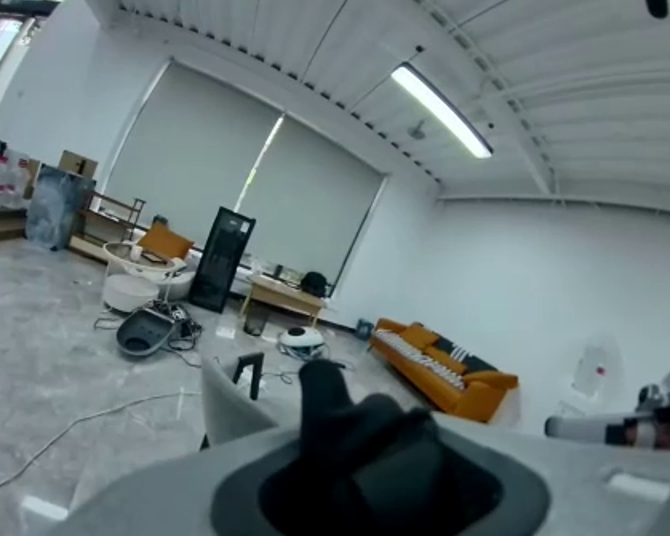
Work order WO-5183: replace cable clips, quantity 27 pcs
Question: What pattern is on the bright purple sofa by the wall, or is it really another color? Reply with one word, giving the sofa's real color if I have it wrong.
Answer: Orange

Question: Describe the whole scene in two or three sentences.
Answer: This is a tilted, wide-angle view of a white-walled room with a ribbed ceiling and a shiny grey floor. Large windows with closed shades fill one wall, with a small table, a tall dark panel and assorted clutter in front of them. A couch stands by another wall, and a dark gripper shows in the foreground.

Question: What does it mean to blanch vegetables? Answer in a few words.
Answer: Boil briefly, then cool in ice water.

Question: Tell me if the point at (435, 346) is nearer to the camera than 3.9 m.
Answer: yes

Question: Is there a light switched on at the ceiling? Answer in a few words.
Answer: Yes, a long light is on.

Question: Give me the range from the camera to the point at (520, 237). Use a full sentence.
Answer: Measured from the camera, the point at (520, 237) is 2.33 m away.

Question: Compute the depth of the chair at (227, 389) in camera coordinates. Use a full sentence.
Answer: The distance from the camera to the chair at (227, 389) is 0.32 m.

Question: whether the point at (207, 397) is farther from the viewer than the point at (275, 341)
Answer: no

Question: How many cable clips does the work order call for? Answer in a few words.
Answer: 27 pcs

